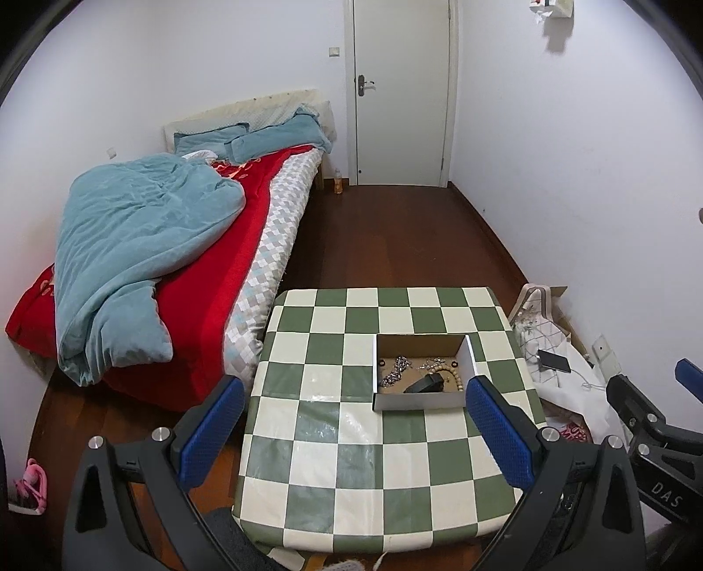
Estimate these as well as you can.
Operator: how far away is the bed at (x=179, y=276) from the camera in this shot
Options: 63.8 cm | 129.6 cm
Robot: 63.8 cm
Operator: Hey, which is nearer the camera, the surface at (x=188, y=462) or the shallow cardboard box at (x=422, y=400)?
Options: the shallow cardboard box at (x=422, y=400) | the surface at (x=188, y=462)
Robot: the surface at (x=188, y=462)
Operator: how far away is the rumpled teal quilt at (x=132, y=246) from the camera in this shot
Options: 14.9 cm | 54.3 cm | 28.4 cm | 7.8 cm
Robot: 54.3 cm
Operator: How far back from the lens is the checkered-cloth table at (x=352, y=461)?
Options: 38.3 cm | 168.9 cm | 80.4 cm
Robot: 38.3 cm
Operator: Distance of the surface at (x=385, y=309) from the lens?
Options: 62.9 cm | 35.0 cm | 19.5 cm
Robot: 62.9 cm
Operator: the depth at the surface at (x=426, y=518)?
Options: 62.9 cm | 30.3 cm
Robot: 30.3 cm
Operator: The surface at (x=182, y=364) is how far from the camera?
Options: 112.5 cm | 52.7 cm
Robot: 52.7 cm
